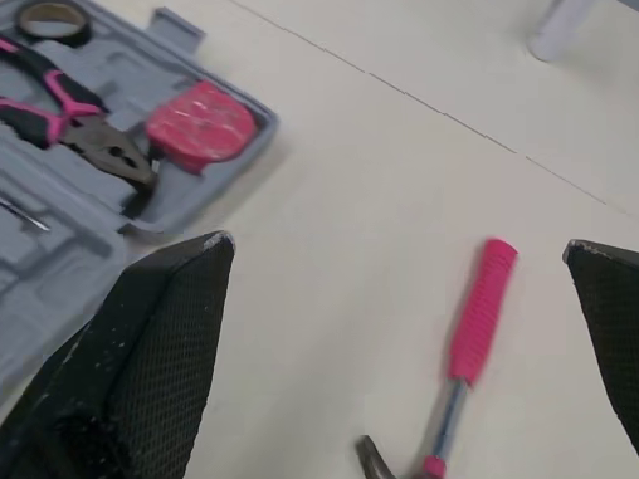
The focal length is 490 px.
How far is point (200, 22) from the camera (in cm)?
37.9
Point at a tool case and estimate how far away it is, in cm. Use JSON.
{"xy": [33, 283], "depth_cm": 23.0}
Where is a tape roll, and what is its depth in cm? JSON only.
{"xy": [58, 19], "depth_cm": 33.0}
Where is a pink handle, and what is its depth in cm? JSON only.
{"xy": [472, 340], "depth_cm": 27.1}
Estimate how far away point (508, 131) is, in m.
0.407
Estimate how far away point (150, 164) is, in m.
0.285
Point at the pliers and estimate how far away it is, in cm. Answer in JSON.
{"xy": [81, 128], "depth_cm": 27.8}
